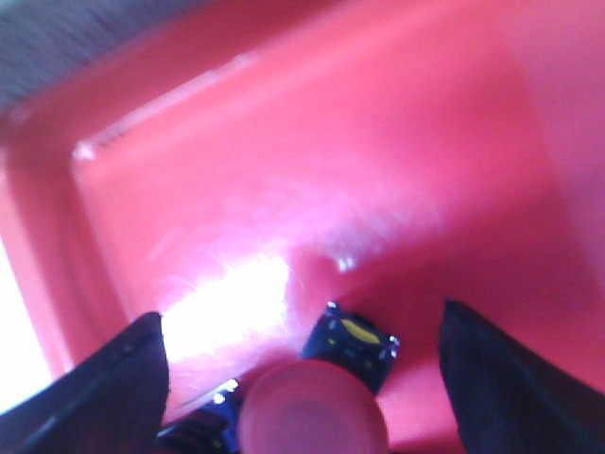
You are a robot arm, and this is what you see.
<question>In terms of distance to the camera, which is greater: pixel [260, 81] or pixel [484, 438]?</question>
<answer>pixel [260, 81]</answer>
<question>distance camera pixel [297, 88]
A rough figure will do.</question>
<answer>about 19 centimetres</answer>
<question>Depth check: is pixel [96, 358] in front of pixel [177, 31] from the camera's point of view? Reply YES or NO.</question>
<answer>YES</answer>
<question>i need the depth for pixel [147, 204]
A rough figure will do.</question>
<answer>about 21 centimetres</answer>
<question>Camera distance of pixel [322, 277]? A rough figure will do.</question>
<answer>about 19 centimetres</answer>
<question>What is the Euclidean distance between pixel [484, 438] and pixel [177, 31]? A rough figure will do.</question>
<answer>about 16 centimetres</answer>
